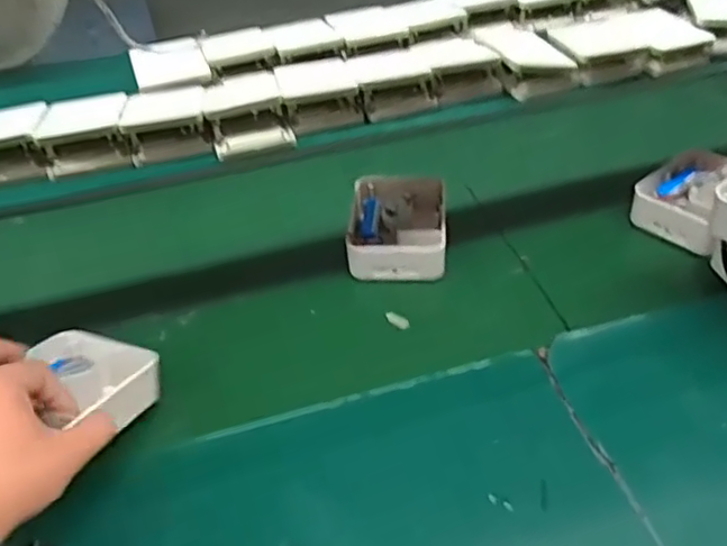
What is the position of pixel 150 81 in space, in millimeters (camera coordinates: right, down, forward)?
(-304, -273, 999)

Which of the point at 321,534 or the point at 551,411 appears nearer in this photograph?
the point at 321,534

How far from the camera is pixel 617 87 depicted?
97.6 centimetres

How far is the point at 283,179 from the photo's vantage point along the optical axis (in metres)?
0.887

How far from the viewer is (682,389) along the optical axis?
55.8cm

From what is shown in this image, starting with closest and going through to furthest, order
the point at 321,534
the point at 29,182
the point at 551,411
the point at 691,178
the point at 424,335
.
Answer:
the point at 321,534 → the point at 551,411 → the point at 424,335 → the point at 691,178 → the point at 29,182

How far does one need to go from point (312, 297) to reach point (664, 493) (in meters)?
0.361

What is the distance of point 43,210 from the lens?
2.793ft

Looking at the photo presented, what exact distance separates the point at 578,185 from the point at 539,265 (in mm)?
99

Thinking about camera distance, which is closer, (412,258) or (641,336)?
(641,336)

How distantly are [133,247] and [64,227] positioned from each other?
0.271 ft

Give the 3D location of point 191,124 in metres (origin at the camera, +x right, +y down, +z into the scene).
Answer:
(-0.216, -0.187, 0.877)

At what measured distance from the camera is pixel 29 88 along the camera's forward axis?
4.344 feet

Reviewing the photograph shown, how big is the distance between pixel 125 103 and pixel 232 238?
23.5 centimetres

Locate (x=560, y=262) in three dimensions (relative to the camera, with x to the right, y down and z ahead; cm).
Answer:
(22.3, -1.2, 77.6)

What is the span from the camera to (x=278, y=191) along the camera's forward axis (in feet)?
2.913

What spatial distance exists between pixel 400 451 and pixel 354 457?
3.6 cm

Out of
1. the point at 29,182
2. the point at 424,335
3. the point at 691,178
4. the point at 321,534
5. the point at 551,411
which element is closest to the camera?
the point at 321,534

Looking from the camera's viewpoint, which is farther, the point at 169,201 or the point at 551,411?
the point at 169,201

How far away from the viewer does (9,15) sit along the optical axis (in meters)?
1.151

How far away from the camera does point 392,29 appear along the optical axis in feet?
3.448

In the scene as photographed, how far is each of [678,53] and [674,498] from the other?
0.703m

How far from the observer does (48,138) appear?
863 mm
